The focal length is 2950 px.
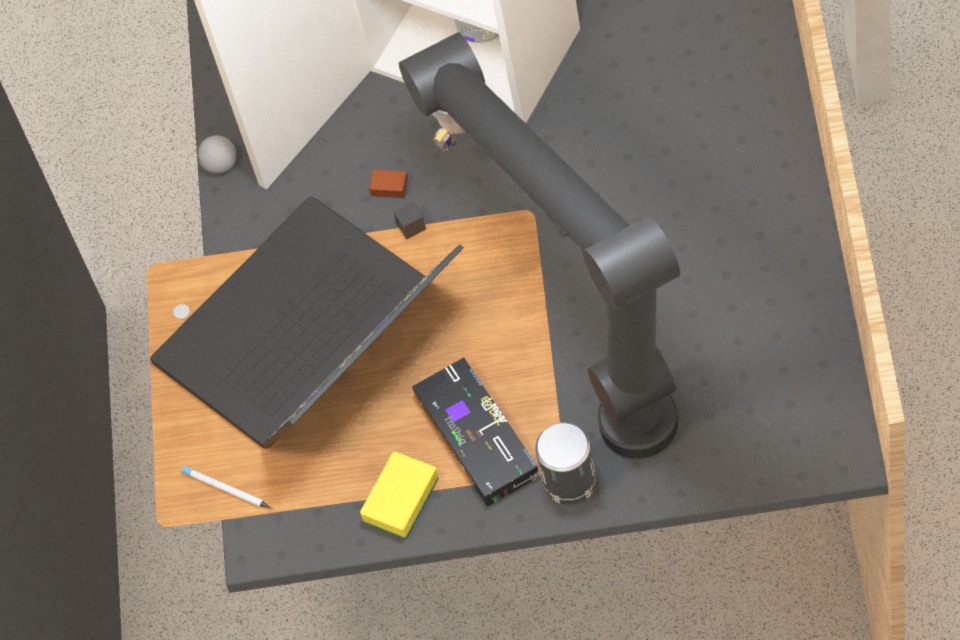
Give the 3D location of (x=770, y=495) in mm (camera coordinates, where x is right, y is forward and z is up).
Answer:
(394, 4002, -238)

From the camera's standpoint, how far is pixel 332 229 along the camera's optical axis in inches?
168.81

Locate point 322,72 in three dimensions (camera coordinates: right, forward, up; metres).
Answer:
(-0.230, 4.313, 0.361)

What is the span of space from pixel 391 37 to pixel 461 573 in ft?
3.37

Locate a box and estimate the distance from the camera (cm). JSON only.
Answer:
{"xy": [476, 432], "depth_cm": 406.9}

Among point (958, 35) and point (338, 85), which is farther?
point (958, 35)

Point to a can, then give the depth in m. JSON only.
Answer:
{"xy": [566, 463], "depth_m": 3.940}

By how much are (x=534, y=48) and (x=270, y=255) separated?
486mm

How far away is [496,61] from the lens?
4.40m

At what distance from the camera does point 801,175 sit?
13.942ft

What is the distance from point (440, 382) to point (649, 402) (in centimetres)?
32.6

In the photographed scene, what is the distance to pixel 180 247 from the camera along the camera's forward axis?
540.3 cm

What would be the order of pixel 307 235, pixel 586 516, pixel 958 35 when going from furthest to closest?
pixel 958 35 → pixel 307 235 → pixel 586 516

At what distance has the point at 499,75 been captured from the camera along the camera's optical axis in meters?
4.39

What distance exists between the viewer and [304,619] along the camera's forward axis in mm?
4998

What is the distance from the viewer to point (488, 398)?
4.09 m

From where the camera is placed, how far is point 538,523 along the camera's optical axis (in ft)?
13.20

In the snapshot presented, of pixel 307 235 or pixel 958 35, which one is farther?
pixel 958 35

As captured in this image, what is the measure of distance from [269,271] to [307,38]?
340 mm
